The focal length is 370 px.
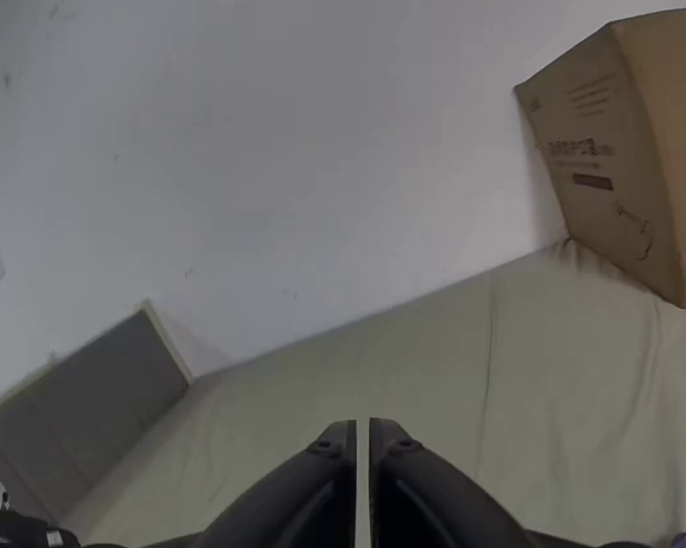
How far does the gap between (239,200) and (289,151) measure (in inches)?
9.36

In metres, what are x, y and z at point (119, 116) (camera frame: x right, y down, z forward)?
(-0.869, -0.607, 1.181)

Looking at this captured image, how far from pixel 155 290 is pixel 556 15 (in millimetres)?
1732

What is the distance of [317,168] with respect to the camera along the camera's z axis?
111.7 cm

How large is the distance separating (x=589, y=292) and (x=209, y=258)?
1178mm

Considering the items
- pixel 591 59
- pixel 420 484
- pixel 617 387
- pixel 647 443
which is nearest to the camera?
pixel 420 484

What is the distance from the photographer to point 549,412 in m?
0.45

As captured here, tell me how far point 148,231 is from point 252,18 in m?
0.86

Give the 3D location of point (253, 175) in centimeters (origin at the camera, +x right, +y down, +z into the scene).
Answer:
(-29.3, -32.2, 115.8)

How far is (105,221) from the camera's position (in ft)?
4.34

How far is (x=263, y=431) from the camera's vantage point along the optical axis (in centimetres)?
77.9

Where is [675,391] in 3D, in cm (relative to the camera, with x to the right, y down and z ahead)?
(43.9, 15.7, 34.2)

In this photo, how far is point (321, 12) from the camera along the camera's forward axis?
38.08 inches

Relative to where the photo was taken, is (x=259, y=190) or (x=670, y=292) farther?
(x=259, y=190)

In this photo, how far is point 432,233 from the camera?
111.2cm

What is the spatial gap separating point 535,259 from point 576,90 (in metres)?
0.53

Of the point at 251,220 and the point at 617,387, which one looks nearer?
the point at 617,387

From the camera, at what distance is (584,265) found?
80.1cm

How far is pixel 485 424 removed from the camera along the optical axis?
498mm

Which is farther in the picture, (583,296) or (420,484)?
(583,296)

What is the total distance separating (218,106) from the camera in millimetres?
1111

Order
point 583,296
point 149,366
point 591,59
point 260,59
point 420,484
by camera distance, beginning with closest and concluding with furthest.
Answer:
1. point 420,484
2. point 591,59
3. point 583,296
4. point 260,59
5. point 149,366

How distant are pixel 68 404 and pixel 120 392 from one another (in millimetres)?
213
